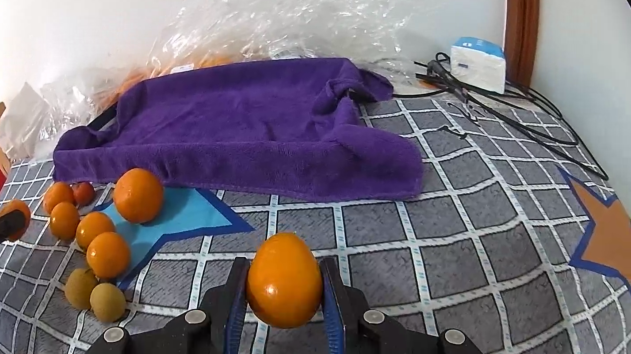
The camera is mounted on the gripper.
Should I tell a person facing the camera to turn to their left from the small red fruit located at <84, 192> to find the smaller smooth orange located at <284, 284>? Yes
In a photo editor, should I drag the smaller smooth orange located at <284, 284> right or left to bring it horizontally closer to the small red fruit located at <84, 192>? Left
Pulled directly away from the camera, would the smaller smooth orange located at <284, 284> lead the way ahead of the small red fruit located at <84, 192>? No
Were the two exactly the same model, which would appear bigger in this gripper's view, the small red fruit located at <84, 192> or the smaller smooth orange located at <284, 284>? The smaller smooth orange
